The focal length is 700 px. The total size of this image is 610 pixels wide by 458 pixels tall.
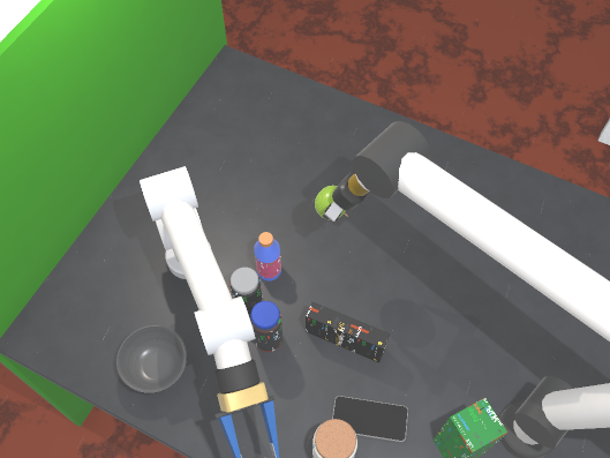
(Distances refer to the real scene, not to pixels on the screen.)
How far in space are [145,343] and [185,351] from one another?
0.345 feet

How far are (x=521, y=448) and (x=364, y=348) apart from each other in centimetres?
36.3

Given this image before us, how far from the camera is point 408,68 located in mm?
2798

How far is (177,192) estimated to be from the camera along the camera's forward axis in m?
1.252

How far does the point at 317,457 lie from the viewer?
4.309 feet

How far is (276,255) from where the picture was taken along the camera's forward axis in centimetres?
149.9

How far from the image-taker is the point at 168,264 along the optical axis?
157.3cm

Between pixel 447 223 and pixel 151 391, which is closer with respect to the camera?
pixel 447 223

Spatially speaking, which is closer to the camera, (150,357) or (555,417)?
(555,417)

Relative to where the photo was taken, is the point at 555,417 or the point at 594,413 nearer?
the point at 594,413

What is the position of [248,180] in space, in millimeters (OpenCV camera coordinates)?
(-139, -119, 1721)

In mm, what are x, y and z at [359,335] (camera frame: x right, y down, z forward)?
(111, 217, 1428)

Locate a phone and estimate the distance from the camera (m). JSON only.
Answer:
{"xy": [373, 418], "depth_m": 1.430}

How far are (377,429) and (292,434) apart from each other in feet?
0.572

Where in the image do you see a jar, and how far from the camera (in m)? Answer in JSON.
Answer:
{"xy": [266, 325], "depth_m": 1.381}

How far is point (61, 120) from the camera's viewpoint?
140.4 cm

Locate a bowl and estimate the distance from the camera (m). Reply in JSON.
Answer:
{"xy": [151, 359], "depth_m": 1.496}

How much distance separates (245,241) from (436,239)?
45.0cm

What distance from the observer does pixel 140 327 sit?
5.038ft

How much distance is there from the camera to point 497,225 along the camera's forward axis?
3.339ft
